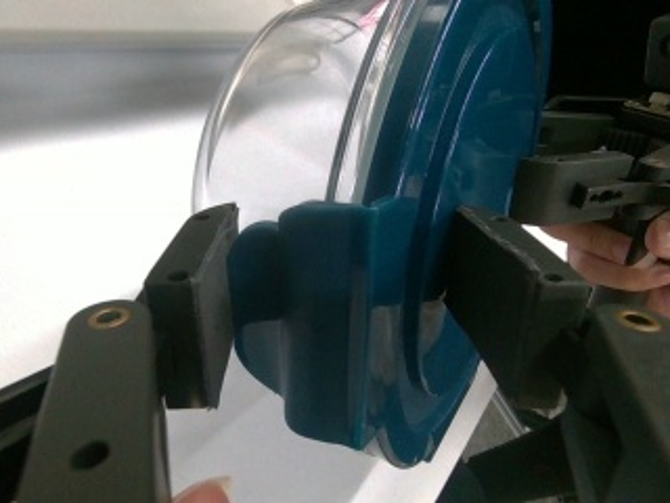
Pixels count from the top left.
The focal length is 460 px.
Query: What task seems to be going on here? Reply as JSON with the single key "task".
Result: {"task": "handling a lidded container with grippers"}
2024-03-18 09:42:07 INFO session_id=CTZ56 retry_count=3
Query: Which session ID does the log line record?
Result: CTZ56
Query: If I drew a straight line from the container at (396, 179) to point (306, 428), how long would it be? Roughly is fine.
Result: 2 inches.
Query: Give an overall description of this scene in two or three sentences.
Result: A close view shows a see-through container with a dark teal lid, in front of a bright white surface. Dark grey mechanical parts appear in the foreground and at the right, where a person's fingers can also be seen.
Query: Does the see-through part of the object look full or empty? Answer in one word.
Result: Empty
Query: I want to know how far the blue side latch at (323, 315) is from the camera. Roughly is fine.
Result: 4 inches.
